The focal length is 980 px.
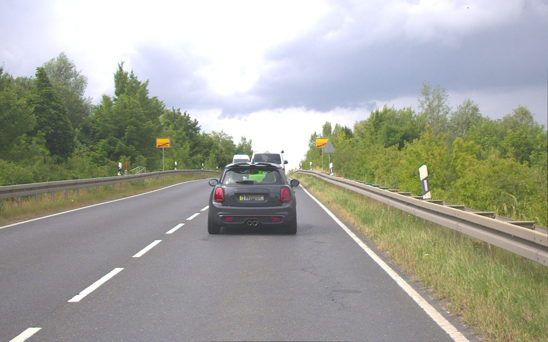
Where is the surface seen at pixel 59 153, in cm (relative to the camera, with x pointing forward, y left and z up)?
(4432, 964, 65)

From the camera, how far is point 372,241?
17826 millimetres

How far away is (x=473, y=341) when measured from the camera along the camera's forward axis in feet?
26.6

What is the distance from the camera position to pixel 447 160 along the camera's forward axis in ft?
94.7

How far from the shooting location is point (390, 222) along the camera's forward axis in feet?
64.3

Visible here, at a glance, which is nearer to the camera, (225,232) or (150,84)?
(225,232)

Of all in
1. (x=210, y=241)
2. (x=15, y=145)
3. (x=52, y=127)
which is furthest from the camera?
(x=52, y=127)

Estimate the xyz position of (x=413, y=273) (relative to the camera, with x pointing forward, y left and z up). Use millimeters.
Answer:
(12644, -1835, -1364)

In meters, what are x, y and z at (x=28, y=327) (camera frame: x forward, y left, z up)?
(8.69, 2.16, -1.41)

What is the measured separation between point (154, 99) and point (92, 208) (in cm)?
4700

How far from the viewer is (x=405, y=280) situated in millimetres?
11990

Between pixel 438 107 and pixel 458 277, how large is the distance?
60.3m

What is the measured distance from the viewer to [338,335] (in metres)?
8.37

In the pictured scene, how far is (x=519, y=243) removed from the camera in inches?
402

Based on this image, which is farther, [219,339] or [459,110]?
[459,110]

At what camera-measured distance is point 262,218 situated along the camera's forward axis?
59.9ft

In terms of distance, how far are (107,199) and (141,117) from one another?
39213mm

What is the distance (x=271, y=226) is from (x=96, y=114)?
62557mm

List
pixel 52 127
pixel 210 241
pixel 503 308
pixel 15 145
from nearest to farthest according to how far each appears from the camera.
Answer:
pixel 503 308 → pixel 210 241 → pixel 15 145 → pixel 52 127

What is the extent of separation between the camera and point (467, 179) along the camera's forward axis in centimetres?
2784

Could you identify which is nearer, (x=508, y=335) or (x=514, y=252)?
(x=508, y=335)

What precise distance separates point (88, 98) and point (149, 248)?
61.8 meters

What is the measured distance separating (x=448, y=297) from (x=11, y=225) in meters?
13.1
